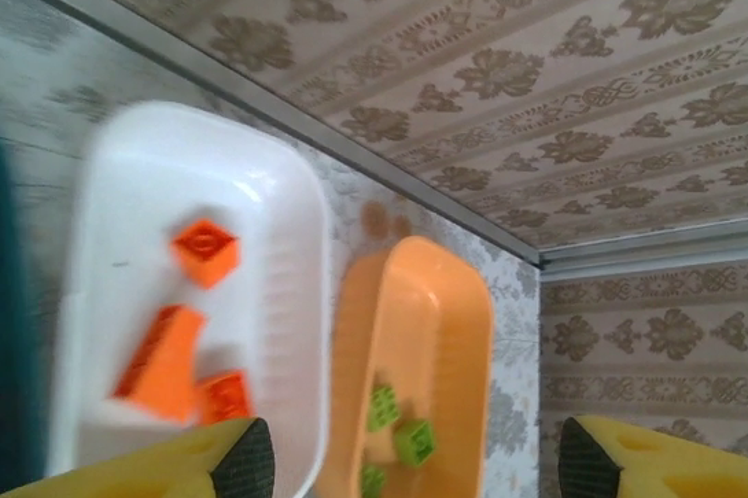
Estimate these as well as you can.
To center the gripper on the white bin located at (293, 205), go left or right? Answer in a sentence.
Horizontally, the white bin located at (293, 205) is offset from the gripper to the left.

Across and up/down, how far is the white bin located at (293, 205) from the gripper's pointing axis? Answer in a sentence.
To line the gripper up with the white bin located at (293, 205) in its own frame, it should move 0.090 meters to the left and 0.080 meters down.

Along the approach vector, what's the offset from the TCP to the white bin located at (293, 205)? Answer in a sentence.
Along where the gripper points, the separation between its tips and the white bin located at (293, 205) is 0.316 meters.

